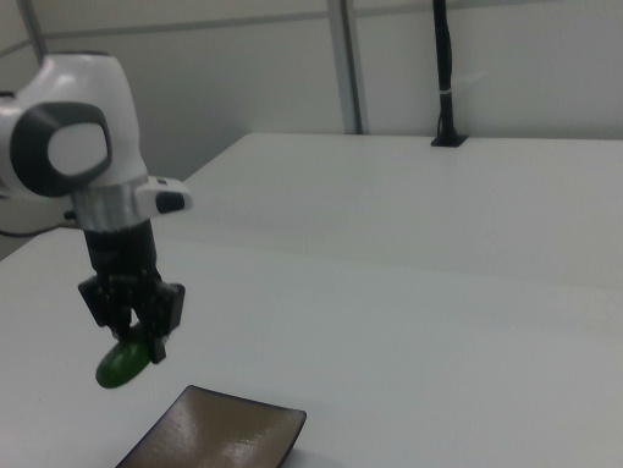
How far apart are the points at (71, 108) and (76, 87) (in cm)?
2.7
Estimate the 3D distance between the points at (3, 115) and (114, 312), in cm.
27.0
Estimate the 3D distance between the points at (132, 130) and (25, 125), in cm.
13.1
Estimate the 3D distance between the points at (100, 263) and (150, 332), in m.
0.10
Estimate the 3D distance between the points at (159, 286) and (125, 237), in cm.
7.1
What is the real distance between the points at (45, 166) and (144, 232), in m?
0.16
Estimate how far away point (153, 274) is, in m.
0.85
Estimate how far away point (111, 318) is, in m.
0.89
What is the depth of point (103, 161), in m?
0.74
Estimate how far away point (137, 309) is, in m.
0.86
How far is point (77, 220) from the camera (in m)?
0.81
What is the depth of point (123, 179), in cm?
78.6
